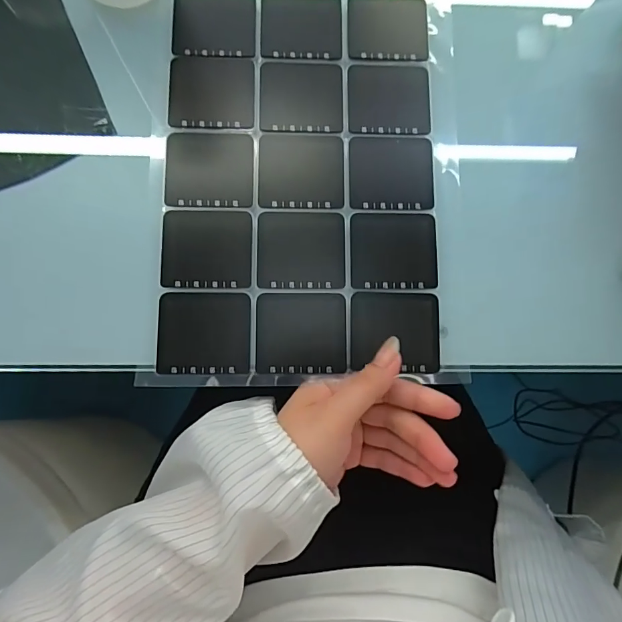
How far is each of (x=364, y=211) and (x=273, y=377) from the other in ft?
0.399

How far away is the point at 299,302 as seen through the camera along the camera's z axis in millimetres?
260

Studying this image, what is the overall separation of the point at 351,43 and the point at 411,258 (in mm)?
156

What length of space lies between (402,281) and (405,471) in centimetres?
11.9

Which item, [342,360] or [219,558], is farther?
[342,360]

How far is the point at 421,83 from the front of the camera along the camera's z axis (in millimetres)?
283

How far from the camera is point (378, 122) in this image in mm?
278

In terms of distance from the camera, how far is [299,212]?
268 mm

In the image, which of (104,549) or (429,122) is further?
(429,122)

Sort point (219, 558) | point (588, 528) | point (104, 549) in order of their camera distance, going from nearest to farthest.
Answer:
1. point (219, 558)
2. point (104, 549)
3. point (588, 528)

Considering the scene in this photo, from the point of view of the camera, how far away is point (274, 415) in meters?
0.244

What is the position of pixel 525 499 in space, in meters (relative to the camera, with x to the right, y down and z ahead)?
(0.191, 0.168, 0.366)

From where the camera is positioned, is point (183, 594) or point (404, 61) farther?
point (404, 61)

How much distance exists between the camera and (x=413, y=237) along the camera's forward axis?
0.877ft

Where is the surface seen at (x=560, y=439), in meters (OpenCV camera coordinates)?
(0.392, 0.201, 0.645)

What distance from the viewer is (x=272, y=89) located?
28.0 cm

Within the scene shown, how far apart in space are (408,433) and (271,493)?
0.293 feet

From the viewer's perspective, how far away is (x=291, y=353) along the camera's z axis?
0.838 ft

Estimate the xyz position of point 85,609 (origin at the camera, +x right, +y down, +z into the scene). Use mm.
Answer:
(-120, 159, 222)

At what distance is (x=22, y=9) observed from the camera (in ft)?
1.516

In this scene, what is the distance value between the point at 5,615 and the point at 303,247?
0.276 m

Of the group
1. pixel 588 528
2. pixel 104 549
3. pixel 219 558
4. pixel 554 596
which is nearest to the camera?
pixel 219 558

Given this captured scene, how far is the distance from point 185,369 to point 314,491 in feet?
0.340
